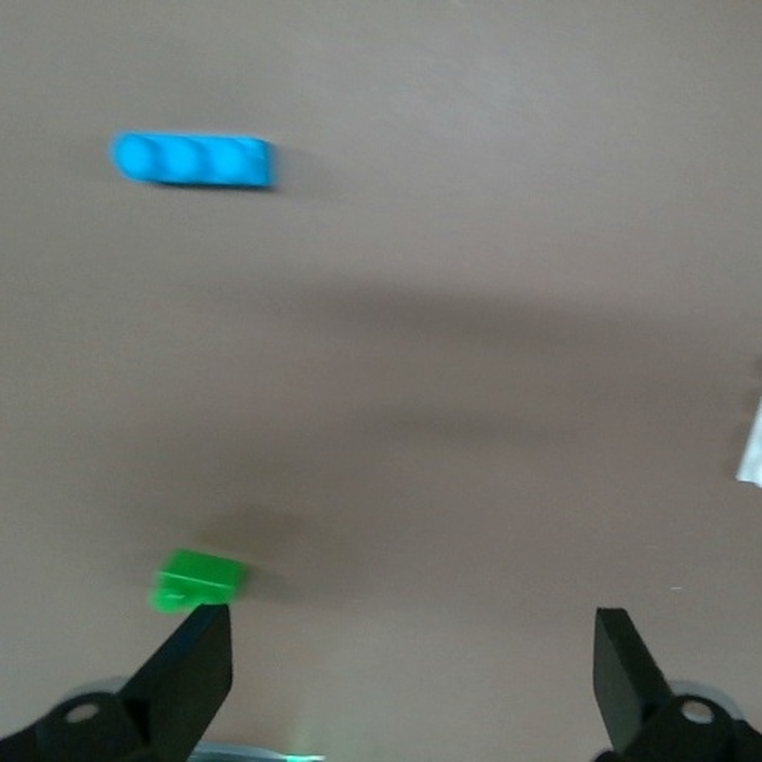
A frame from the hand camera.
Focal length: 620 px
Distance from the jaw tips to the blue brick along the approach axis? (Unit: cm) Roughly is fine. 28 centimetres.
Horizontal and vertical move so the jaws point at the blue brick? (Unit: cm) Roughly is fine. 20 centimetres to the left, 20 centimetres up.
